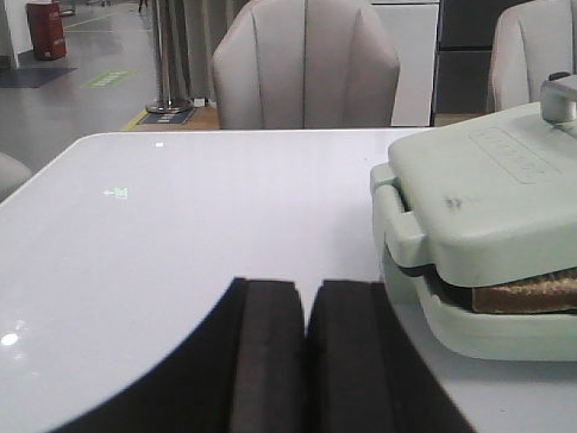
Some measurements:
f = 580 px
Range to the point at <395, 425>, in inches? 3.0
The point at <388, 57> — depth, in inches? 57.7
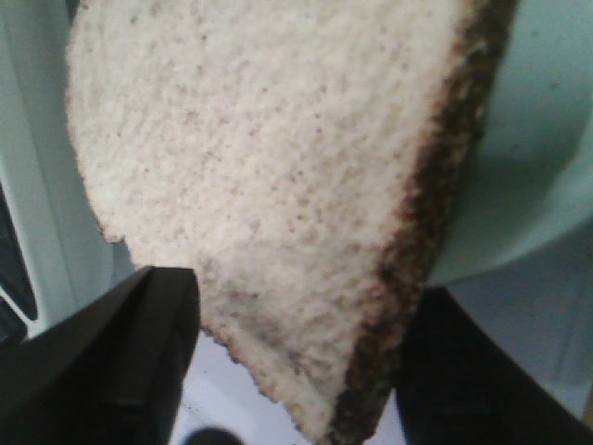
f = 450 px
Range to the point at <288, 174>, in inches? 4.1
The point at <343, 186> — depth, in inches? 3.7
